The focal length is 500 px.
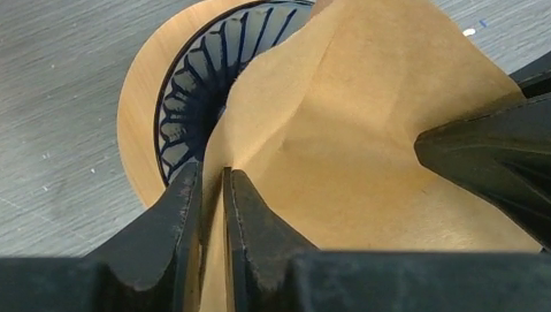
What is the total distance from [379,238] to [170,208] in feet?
0.288

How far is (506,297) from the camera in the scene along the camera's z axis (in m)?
0.035

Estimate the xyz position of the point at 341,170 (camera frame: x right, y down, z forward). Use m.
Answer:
(0.021, 0.005, 0.166)

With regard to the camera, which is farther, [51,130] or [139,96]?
[51,130]

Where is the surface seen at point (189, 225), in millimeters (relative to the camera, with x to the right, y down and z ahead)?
(-17, 13, 98)

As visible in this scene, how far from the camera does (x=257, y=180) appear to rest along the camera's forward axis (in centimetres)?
15.7

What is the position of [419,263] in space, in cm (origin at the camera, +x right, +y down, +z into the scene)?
(1.0, 0.7, 3.6)

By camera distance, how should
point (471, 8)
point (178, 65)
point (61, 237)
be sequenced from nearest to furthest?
point (178, 65), point (61, 237), point (471, 8)

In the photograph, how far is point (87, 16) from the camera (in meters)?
0.332

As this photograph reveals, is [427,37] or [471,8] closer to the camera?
[427,37]

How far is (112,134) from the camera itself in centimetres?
34.5

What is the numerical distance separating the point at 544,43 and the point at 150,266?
0.470 m

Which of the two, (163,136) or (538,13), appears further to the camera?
(538,13)

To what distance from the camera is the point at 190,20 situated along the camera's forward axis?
216mm

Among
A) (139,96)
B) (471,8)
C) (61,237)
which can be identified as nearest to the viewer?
(139,96)

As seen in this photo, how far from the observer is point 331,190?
0.545ft

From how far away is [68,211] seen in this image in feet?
1.117

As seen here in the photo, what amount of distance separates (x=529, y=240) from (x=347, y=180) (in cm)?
6.2

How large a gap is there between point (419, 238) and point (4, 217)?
28.1 cm

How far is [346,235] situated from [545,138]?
2.91 inches

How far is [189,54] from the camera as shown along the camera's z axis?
0.169 metres

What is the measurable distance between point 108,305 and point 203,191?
94mm

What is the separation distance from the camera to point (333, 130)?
16.0 centimetres
